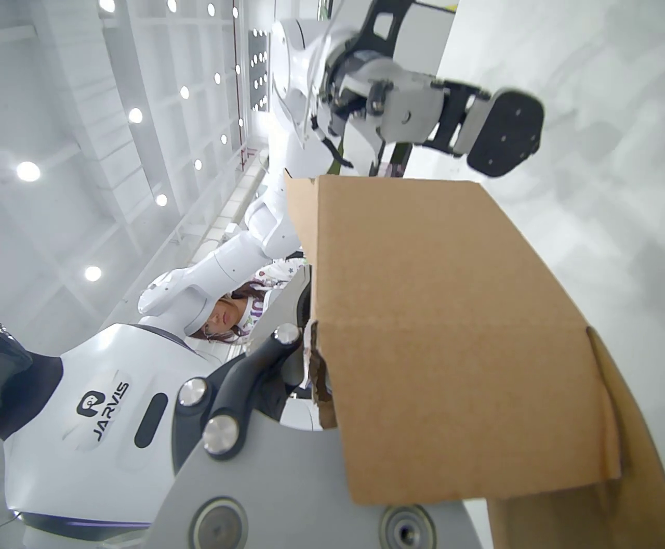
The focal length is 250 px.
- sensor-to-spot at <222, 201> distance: 20.5 ft
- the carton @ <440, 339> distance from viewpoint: 0.2 ft
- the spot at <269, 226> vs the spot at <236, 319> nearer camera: The spot at <269, 226>
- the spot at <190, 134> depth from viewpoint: 16.4 ft
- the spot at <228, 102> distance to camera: 19.2 ft
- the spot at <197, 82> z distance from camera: 15.9 ft
